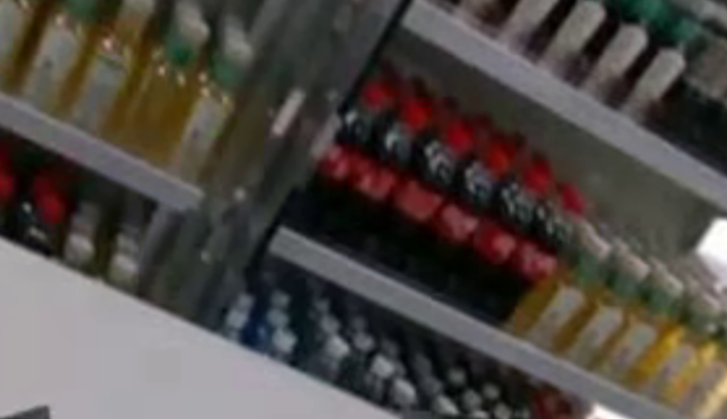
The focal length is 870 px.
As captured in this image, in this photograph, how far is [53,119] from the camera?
3.497ft

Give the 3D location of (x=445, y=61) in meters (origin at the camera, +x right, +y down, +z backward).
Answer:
(0.130, -0.248, -1.515)

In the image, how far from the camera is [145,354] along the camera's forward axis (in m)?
0.565

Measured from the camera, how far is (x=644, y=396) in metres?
1.494

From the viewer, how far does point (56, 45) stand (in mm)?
1050

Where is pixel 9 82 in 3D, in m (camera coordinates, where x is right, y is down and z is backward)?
(-0.455, -0.165, -1.053)

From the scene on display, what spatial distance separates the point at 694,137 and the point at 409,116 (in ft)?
1.453

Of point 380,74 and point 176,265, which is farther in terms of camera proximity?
point 380,74

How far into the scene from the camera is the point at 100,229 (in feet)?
4.141

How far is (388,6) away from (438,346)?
0.746m

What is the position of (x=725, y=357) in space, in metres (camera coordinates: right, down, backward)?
(0.555, 0.233, -1.497)

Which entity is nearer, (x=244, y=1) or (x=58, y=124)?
(x=58, y=124)

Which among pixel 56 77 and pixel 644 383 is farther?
pixel 644 383

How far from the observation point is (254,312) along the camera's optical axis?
136.1cm

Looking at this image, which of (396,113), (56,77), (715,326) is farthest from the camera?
(715,326)

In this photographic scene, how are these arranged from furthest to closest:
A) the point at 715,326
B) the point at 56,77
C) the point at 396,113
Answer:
1. the point at 715,326
2. the point at 396,113
3. the point at 56,77

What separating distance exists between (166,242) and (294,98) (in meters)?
0.391

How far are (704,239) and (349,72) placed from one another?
1.069 meters

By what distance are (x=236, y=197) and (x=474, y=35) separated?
1.254 feet

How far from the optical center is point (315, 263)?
1.235 meters

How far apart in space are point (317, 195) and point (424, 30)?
0.869ft

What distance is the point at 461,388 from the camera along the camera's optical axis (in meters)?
1.514

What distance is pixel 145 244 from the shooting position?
1.323m
